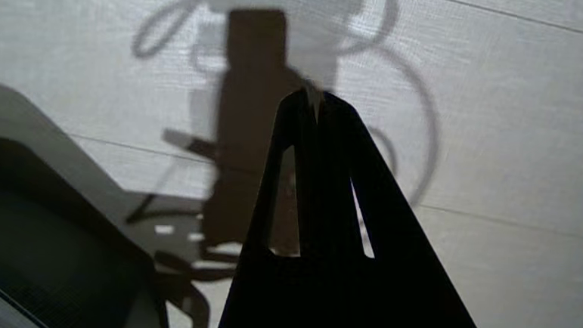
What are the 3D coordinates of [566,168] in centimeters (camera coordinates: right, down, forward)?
(26.4, 0.4, 47.6)

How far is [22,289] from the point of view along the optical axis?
1.005 ft

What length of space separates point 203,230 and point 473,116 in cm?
28.5

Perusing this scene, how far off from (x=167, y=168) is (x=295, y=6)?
19.5 centimetres

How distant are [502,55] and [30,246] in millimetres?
423

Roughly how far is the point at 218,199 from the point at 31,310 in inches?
8.29

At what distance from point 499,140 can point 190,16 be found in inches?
11.89

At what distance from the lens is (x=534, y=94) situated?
1.436ft

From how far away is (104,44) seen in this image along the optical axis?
16.06 inches

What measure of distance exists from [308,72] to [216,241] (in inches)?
8.01

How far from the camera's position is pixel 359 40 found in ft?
1.35

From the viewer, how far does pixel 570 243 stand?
52.0 centimetres

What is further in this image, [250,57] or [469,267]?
[469,267]

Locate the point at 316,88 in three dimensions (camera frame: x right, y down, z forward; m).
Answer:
(0.022, -0.068, 0.430)

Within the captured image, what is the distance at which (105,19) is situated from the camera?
39.8cm

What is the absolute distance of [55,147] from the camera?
0.45 m

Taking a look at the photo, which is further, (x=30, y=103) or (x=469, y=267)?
(x=469, y=267)

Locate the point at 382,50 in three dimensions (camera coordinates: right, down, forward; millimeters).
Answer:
(78, -98, 416)

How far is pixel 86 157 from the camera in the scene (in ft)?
1.51

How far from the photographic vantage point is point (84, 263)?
0.41m

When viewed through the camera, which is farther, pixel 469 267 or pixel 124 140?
pixel 469 267
